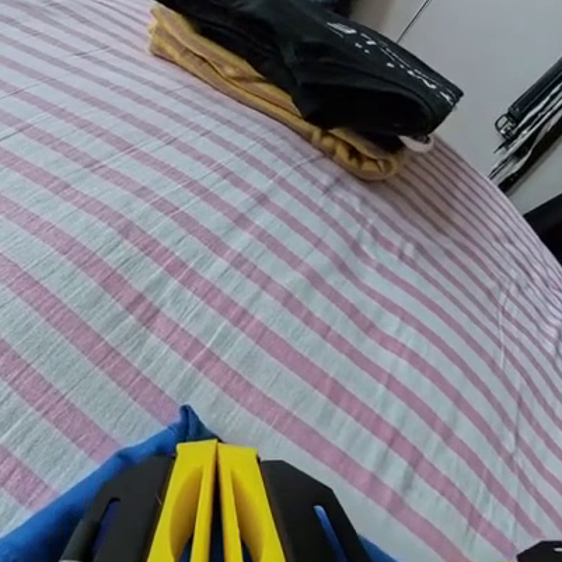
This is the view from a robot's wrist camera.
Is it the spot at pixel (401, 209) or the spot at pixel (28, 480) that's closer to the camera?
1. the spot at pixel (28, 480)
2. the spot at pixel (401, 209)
1
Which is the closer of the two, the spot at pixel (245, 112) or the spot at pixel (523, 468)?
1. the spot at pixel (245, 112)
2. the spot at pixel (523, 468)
2
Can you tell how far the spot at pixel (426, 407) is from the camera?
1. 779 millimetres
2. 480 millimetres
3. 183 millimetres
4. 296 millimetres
4
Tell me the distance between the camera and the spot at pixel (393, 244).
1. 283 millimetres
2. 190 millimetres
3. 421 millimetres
3
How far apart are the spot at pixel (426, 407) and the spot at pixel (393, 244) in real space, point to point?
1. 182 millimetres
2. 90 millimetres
1
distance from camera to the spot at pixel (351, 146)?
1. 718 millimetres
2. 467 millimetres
2
